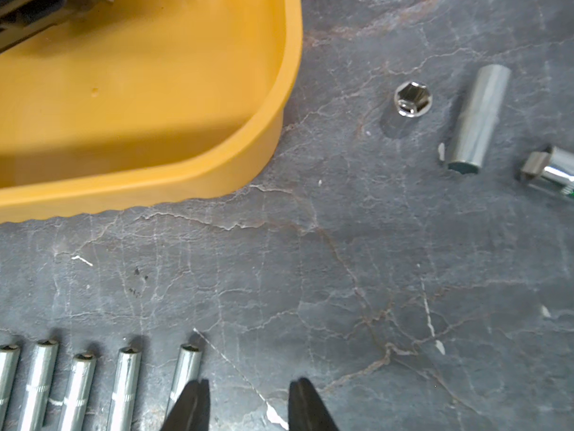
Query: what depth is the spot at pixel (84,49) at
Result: 18.8 centimetres
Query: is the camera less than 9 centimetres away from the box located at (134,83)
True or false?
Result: false
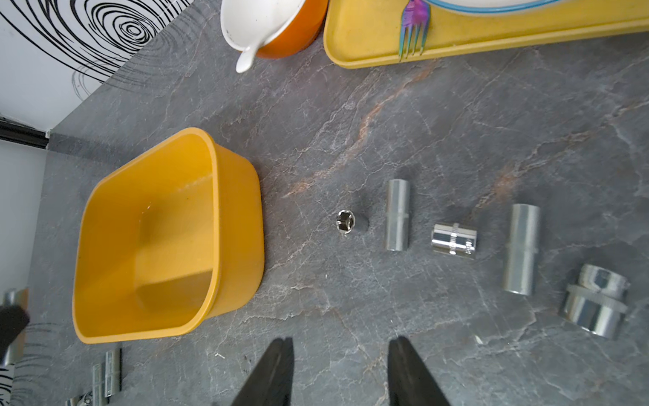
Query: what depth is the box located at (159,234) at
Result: 37.6 centimetres
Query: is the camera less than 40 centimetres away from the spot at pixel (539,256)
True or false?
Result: true
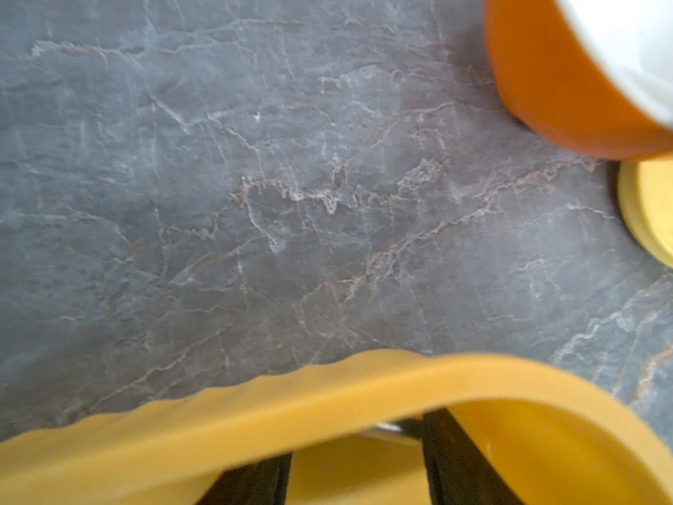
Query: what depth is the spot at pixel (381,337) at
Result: 10.9 centimetres
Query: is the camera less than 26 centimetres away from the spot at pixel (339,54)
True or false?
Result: true
